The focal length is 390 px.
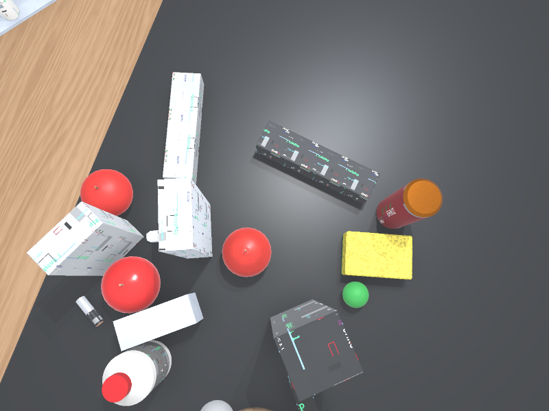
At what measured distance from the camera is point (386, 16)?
28.18 inches

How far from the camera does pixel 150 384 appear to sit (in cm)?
49.5

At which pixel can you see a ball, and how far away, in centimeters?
(355, 294), 58.5 centimeters

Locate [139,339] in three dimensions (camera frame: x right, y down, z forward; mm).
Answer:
(-186, 186, 541)

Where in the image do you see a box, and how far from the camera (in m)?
[184,127], 0.626 m

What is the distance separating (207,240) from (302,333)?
235 mm

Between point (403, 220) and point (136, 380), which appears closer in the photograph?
point (136, 380)

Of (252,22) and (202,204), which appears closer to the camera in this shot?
(202,204)

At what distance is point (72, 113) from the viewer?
4.763 ft

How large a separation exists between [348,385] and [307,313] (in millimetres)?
199

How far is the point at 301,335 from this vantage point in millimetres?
404

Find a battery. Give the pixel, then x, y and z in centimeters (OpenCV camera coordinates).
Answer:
(89, 311), at (-28.1, 16.1, 59.4)

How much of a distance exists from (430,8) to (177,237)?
625 mm

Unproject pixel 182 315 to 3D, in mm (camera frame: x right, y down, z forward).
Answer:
(-128, 154, 549)

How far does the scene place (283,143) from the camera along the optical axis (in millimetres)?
624

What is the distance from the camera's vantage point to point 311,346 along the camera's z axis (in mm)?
402

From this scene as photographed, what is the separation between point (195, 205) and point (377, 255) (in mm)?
288

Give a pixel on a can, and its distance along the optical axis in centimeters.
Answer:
[410,204], 51.5 centimeters

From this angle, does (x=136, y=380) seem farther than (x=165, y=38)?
No

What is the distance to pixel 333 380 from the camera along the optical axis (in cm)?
39.7

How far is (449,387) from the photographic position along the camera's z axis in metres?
0.60
